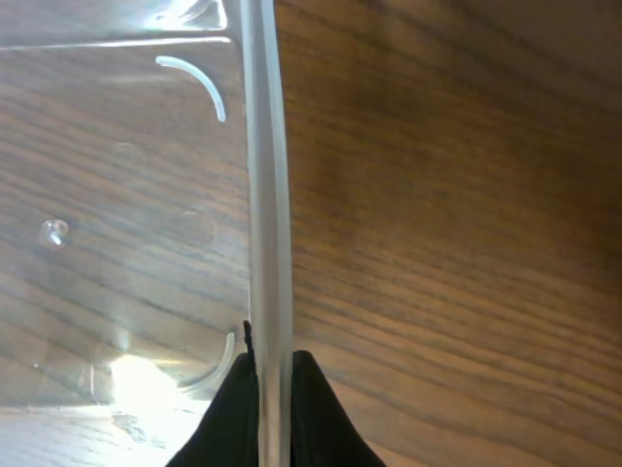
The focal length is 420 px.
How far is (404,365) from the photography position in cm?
18.8

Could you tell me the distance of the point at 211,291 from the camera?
18.0cm

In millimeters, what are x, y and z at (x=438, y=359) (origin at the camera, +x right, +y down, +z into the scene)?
(55, 55, 188)

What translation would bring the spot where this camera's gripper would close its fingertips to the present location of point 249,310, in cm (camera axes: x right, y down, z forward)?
(-1.7, -0.1, 8.8)

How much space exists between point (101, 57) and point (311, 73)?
0.090 meters

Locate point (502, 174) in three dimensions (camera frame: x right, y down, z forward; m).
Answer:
(0.080, -0.025, 0.185)

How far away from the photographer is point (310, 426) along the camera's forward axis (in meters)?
0.063

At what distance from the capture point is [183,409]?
18.3 centimetres

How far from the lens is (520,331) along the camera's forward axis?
0.622ft

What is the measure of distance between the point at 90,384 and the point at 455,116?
198mm

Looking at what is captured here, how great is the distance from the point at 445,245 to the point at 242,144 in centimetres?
9.6

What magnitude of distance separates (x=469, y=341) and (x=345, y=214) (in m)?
0.077

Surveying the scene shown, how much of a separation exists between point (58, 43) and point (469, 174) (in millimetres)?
184

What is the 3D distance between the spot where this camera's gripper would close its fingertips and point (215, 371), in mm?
97

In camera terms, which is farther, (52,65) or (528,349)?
(528,349)

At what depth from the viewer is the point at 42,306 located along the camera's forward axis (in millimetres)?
176

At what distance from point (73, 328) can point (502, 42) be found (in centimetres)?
22.1

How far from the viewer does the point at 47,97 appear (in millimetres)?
170

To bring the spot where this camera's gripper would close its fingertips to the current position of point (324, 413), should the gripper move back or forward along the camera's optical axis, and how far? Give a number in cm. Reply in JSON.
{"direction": "back", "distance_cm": 2.8}

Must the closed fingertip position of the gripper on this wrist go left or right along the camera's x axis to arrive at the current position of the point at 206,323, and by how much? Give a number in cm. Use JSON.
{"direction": "left", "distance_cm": 3.6}

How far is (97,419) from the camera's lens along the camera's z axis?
18.0cm

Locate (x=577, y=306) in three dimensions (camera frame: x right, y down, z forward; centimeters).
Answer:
(11.3, 3.1, 19.1)

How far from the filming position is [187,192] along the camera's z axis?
17.7 centimetres
